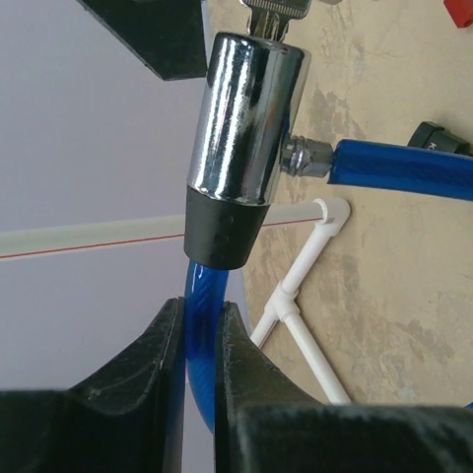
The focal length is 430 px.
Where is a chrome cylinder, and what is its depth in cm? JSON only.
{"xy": [258, 68], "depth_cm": 9.4}
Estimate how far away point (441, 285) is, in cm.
44.5
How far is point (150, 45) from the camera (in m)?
0.104
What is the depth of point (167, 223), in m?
0.426
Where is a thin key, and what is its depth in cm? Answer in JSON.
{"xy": [270, 32], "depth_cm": 9.6}
